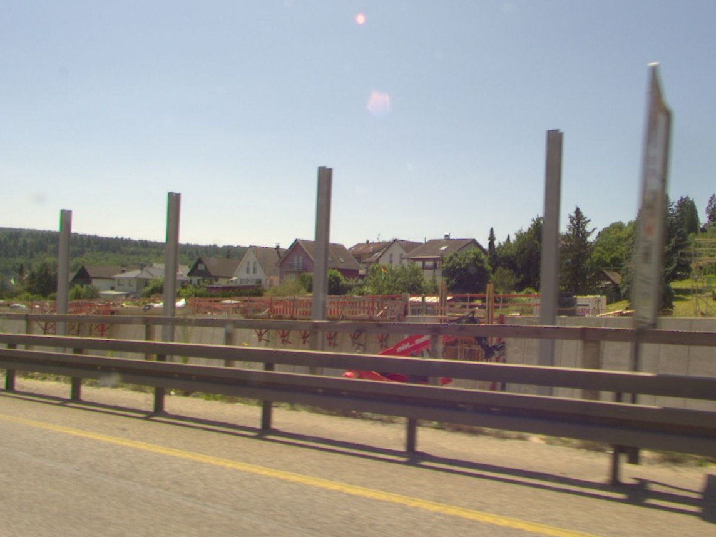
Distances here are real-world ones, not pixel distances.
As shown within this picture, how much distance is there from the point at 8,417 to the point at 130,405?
144cm

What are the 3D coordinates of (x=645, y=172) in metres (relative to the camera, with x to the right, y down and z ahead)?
(2.15, -0.69, 4.42)

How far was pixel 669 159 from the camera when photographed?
5590 millimetres

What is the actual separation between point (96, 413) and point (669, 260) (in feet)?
23.4

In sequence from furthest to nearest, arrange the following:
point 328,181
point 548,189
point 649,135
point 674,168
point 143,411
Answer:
point 328,181
point 548,189
point 143,411
point 674,168
point 649,135

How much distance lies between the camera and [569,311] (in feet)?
101

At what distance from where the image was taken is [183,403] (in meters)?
9.11

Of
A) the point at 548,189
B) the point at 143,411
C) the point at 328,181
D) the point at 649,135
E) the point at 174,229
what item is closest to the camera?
the point at 649,135

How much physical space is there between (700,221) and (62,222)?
31740 mm

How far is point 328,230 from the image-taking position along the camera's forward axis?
13124 millimetres

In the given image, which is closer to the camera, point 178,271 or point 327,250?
point 327,250

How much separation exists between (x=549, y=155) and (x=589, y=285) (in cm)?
4910

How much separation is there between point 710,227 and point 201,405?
117 feet

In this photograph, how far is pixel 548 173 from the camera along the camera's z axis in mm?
9911

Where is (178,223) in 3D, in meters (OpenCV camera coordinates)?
(-4.50, -1.10, 16.21)

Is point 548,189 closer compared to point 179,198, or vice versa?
point 548,189

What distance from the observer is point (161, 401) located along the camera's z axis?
8391 millimetres

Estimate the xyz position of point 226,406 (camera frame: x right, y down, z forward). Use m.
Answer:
(-1.82, 1.86, 8.77)

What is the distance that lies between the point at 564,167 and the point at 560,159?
20 centimetres

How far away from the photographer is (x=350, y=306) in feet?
119

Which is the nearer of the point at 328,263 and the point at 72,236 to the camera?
the point at 328,263

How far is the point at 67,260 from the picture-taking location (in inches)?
758

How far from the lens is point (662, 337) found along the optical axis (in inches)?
242
